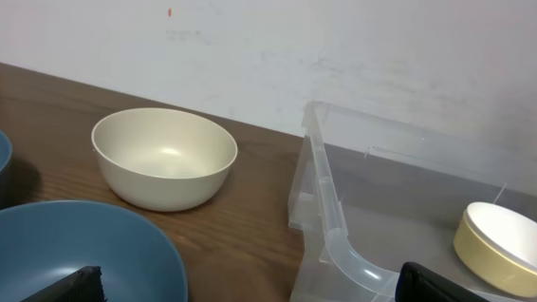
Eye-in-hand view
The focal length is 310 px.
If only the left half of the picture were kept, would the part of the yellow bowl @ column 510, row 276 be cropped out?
Yes

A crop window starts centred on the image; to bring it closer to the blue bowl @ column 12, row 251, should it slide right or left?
Left

